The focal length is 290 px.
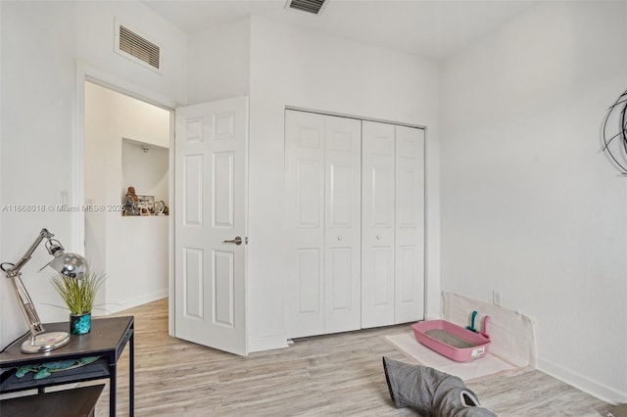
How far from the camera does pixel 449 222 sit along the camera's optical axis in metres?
3.06

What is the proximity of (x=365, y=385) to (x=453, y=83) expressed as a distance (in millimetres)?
2925

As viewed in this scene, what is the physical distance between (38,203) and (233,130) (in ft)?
4.34

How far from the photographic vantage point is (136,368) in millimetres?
2123

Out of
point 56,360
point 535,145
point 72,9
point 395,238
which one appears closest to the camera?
point 56,360

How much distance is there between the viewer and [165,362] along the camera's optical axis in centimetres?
221

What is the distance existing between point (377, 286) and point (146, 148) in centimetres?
350

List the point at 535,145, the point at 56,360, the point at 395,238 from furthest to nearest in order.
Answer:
the point at 395,238, the point at 535,145, the point at 56,360

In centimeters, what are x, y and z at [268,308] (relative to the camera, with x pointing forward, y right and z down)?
(248, -38, 86)

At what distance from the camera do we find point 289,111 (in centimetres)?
262

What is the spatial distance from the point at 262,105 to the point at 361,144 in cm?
104

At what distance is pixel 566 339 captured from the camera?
80.6 inches

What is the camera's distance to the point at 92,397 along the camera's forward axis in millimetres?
1175

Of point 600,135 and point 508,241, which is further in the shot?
point 508,241

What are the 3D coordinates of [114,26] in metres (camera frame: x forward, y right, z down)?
(2.09, -1.43, -1.31)

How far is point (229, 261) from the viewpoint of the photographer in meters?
2.41

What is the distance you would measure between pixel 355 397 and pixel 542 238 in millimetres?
1817

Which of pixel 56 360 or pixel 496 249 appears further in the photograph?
pixel 496 249

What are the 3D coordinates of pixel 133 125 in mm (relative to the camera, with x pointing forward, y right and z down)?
(3568, -2209, -1017)

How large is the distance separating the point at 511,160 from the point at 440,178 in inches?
31.4

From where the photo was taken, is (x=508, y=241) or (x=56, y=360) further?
(x=508, y=241)

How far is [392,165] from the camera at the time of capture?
119 inches

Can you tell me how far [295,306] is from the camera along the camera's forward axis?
264cm
